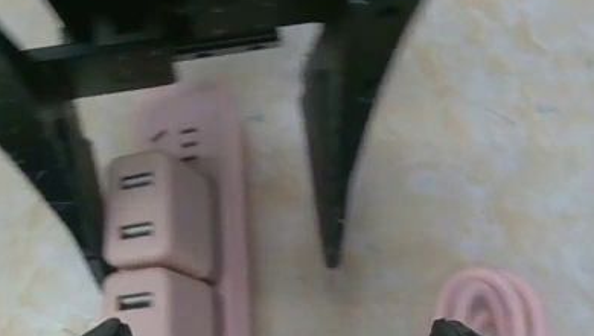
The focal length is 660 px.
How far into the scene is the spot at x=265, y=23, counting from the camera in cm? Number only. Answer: 20.7
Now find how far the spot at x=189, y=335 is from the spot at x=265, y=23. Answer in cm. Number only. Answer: 10.5
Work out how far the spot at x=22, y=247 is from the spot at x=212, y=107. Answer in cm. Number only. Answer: 10.7
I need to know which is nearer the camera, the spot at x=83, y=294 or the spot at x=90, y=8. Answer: spot at x=90, y=8
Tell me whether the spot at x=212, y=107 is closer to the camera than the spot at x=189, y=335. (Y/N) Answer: N
